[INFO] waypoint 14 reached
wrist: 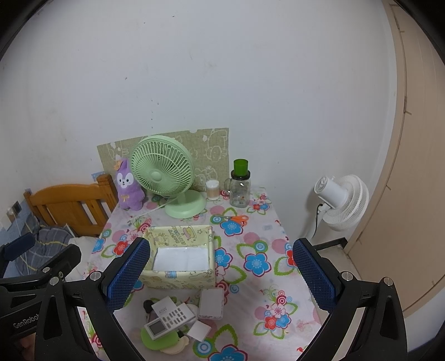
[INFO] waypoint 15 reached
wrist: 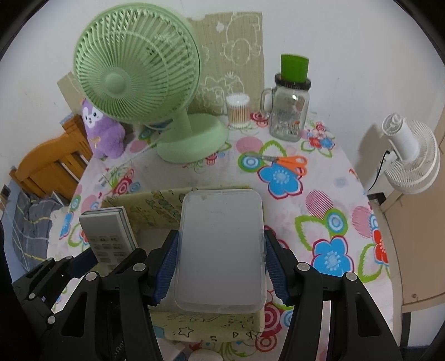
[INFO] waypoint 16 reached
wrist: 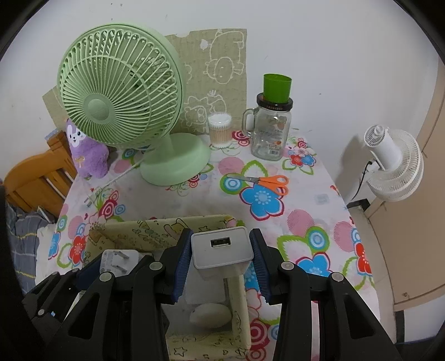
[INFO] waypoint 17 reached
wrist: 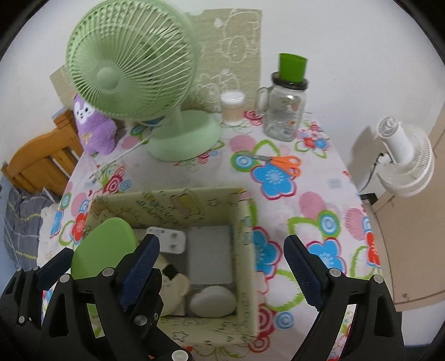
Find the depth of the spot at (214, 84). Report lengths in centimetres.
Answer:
37.2 centimeters
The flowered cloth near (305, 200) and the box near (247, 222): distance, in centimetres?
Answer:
16.7 centimeters
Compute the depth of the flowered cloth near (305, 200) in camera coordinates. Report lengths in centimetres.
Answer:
26.9 centimeters
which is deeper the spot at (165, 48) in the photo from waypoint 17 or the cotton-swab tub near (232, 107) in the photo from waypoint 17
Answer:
The cotton-swab tub near (232, 107) in the photo from waypoint 17
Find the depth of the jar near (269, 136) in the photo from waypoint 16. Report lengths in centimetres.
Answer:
32.2 centimeters
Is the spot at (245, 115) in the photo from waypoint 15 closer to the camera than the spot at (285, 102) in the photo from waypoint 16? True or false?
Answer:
False
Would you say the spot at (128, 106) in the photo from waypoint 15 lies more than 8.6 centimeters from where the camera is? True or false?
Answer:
True
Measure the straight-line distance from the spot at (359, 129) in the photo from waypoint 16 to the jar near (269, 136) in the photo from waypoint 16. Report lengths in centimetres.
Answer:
50.1 centimeters
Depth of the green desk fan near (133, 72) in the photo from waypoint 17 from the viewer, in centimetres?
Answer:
14.4 centimeters
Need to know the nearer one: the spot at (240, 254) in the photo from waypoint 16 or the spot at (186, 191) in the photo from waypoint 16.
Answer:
The spot at (240, 254) in the photo from waypoint 16
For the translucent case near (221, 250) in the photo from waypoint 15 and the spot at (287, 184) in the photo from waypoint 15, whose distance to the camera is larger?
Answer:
The spot at (287, 184) in the photo from waypoint 15
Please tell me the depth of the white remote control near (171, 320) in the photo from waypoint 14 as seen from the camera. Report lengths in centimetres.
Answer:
29.0 centimeters
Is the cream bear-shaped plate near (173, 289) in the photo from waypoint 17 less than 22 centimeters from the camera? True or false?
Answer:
True
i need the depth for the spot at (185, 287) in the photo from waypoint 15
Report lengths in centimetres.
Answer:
9.2 centimeters
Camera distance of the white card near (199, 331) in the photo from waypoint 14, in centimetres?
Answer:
28.5 centimeters
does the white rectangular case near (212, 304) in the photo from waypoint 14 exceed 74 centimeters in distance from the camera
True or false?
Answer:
False
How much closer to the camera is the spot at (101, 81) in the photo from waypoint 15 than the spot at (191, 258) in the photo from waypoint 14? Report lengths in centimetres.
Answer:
32.4 centimeters
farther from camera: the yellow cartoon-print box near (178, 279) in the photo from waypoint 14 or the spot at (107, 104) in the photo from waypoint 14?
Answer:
The spot at (107, 104) in the photo from waypoint 14
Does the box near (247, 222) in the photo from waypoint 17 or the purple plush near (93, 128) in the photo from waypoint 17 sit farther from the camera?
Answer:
The purple plush
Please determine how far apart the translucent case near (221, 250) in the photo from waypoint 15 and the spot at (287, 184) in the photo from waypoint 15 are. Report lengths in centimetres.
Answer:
22.6 centimeters
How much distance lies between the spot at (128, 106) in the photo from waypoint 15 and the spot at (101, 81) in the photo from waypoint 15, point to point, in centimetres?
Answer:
6.1 centimeters
